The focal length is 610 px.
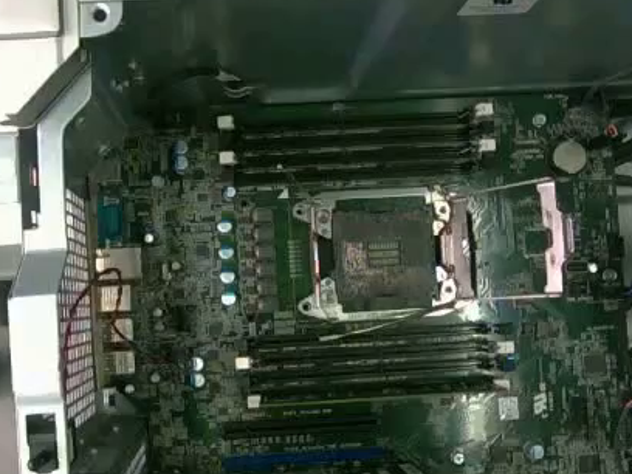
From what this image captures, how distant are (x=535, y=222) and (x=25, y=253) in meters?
0.29

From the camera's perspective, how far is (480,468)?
36.1 cm

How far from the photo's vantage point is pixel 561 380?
14.70 inches

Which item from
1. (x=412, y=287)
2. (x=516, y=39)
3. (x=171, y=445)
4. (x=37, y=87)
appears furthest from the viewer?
(x=412, y=287)

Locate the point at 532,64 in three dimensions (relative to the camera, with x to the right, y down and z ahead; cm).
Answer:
(11.4, -9.1, 34.7)

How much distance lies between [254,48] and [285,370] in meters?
0.18

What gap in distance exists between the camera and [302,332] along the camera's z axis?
355 mm

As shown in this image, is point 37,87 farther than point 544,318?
No

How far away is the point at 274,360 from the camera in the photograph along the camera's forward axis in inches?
13.68

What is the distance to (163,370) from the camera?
1.119 ft

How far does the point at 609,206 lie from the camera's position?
389 millimetres

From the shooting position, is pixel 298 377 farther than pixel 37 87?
Yes

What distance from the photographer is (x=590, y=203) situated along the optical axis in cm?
38.8

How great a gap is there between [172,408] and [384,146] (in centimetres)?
19.7

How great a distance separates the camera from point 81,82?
0.721 ft

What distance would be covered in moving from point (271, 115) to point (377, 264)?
10.7cm

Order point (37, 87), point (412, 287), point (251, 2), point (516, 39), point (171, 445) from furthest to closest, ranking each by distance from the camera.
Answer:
point (412, 287)
point (171, 445)
point (516, 39)
point (251, 2)
point (37, 87)

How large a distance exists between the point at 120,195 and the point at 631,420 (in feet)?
1.08

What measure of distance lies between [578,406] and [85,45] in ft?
1.08

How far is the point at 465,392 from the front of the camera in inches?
14.24

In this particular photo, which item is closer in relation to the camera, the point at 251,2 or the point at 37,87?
the point at 37,87

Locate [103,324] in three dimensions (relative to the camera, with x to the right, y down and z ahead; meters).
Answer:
(-0.116, 0.048, 0.323)

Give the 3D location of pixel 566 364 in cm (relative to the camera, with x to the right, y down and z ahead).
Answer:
(14.7, 7.6, 37.5)
